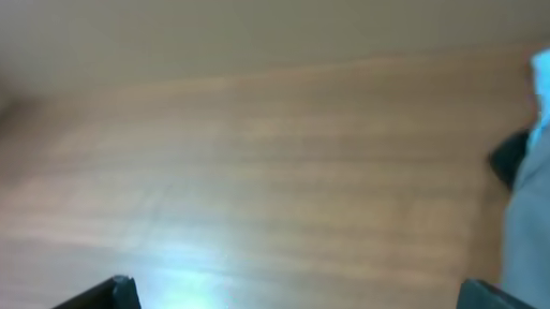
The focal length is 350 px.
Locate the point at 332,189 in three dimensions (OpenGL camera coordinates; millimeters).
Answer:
(72, -43, -423)

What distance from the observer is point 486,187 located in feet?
1.173

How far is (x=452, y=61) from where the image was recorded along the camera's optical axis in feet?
1.656

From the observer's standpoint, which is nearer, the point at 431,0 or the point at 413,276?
the point at 413,276

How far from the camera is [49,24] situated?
71.7 centimetres

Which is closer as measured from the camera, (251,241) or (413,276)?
(413,276)

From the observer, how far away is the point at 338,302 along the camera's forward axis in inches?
13.03

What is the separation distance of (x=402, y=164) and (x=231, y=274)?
0.786 ft

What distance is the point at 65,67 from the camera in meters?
0.808

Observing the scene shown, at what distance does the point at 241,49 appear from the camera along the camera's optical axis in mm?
643

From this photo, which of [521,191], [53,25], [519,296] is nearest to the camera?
[519,296]

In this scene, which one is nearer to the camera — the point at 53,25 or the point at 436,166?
the point at 436,166

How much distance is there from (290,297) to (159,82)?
0.568 meters

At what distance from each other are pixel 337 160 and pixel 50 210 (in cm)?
47.1

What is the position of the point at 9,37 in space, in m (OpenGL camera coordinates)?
(-0.560, 0.247, -0.776)

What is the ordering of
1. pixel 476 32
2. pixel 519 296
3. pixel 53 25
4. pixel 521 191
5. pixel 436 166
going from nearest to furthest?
1. pixel 519 296
2. pixel 521 191
3. pixel 436 166
4. pixel 476 32
5. pixel 53 25

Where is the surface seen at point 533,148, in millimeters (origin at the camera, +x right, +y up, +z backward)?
(254, 6, -324)

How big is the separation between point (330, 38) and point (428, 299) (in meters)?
0.425

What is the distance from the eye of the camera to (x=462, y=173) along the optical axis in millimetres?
378

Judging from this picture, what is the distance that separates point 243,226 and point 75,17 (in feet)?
1.796

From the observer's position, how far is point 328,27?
56.2 cm

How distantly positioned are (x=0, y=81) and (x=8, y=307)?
0.674 metres

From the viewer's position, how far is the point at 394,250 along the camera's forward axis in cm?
34.6
